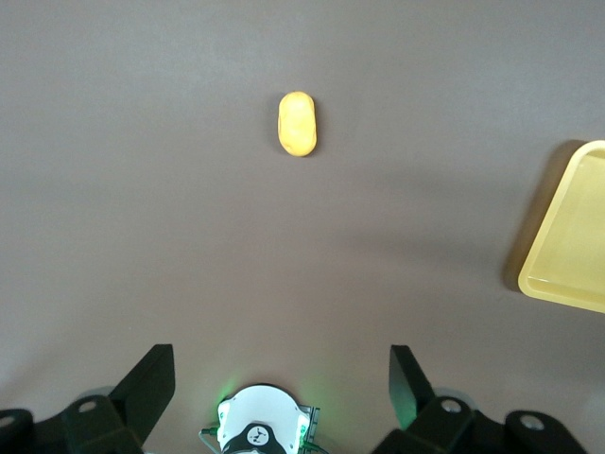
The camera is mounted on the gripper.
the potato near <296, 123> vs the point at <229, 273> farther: point at <229, 273>
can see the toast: No
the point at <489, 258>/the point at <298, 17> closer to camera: point at <298, 17>
